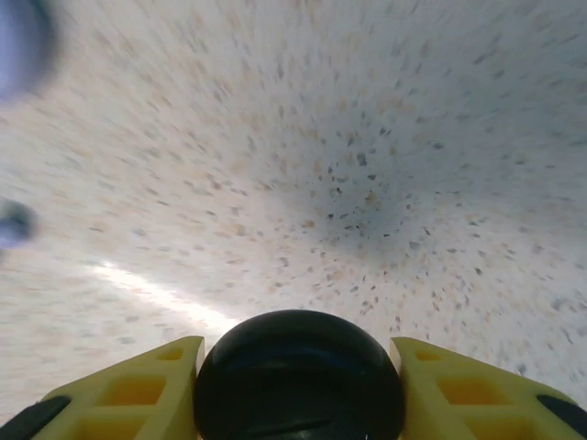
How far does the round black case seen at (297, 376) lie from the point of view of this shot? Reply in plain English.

About 7.2 cm.

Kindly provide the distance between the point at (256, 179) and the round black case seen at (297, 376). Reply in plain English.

Looks like 8.8 cm.

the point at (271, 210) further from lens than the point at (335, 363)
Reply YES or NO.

YES.

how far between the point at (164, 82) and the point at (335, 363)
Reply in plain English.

~12.2 cm

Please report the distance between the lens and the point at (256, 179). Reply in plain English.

Close to 14.4 cm.

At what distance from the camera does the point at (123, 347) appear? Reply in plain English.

16.9 cm.

